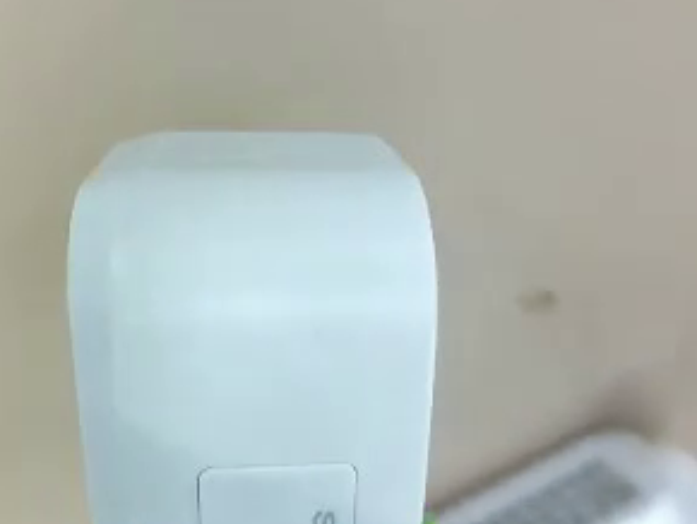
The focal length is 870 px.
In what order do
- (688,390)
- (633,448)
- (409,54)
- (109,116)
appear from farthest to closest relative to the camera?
(688,390), (633,448), (409,54), (109,116)

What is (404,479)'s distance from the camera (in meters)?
0.105

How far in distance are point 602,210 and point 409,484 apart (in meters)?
0.290

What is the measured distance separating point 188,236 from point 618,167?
1.015 ft

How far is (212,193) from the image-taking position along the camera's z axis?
9.9 centimetres

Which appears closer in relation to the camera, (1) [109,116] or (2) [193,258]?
(2) [193,258]

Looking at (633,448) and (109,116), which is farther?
(633,448)

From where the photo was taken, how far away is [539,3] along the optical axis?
34.6 centimetres

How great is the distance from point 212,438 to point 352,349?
0.019 metres

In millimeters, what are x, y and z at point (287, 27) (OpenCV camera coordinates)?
(-22, -89, 323)

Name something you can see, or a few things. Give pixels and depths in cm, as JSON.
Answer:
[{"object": "bare smooth white rounded-rectangle clock", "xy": [251, 361], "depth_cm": 9.7}]

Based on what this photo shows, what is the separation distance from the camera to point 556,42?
1.151 ft

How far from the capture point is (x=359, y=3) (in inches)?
12.92

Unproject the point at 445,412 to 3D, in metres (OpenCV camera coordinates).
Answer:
(0.043, 0.064, 0.374)

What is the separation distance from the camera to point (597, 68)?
35.8cm

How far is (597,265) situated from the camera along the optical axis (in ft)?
1.237

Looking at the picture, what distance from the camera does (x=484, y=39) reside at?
0.343m
